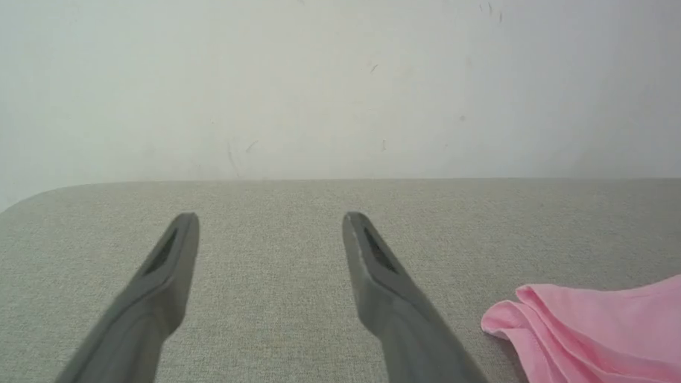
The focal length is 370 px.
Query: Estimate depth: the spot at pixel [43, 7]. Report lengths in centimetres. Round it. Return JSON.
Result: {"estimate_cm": 51}
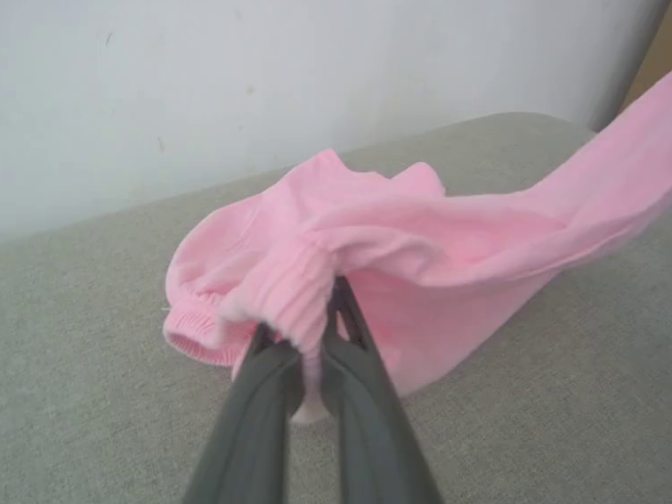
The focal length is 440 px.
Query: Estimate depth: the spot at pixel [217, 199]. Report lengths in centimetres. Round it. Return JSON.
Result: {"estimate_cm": 44}
